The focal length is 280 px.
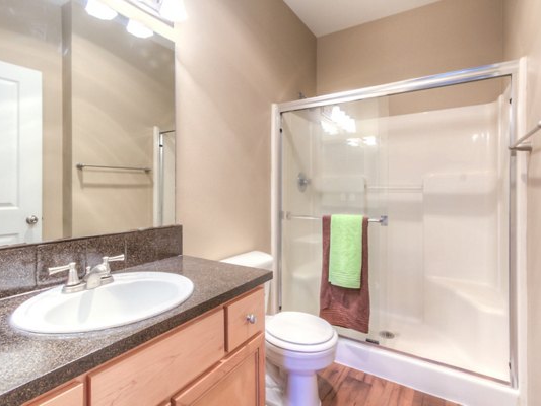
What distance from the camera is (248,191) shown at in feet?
5.96

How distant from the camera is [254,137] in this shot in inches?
73.2

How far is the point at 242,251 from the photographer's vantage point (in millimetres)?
1771

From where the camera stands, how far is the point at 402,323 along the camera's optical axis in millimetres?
2105

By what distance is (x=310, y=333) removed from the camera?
143cm

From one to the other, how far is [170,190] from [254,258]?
64cm

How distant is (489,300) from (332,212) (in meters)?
1.14

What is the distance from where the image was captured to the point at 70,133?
3.34 ft

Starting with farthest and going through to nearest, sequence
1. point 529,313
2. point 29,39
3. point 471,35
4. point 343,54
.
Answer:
point 343,54, point 471,35, point 529,313, point 29,39

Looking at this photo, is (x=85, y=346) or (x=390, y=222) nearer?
(x=85, y=346)

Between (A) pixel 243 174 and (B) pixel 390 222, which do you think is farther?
(B) pixel 390 222

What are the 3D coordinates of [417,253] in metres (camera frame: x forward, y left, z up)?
(2.16, -1.16, -0.39)

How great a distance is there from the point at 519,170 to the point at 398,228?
1.00m

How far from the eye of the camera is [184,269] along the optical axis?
1.11 metres

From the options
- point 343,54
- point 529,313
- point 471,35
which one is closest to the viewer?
point 529,313

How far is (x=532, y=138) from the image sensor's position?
1.19m

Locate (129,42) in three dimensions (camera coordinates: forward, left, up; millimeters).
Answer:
(1214, 601, 687)

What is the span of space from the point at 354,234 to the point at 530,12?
1.31 metres

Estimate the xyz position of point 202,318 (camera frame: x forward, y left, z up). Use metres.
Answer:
(0.80, 0.19, -0.33)

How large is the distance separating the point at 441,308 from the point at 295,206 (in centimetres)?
127

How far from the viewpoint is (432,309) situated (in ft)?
6.64

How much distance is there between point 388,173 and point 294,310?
1.32 meters

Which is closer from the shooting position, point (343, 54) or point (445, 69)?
point (445, 69)
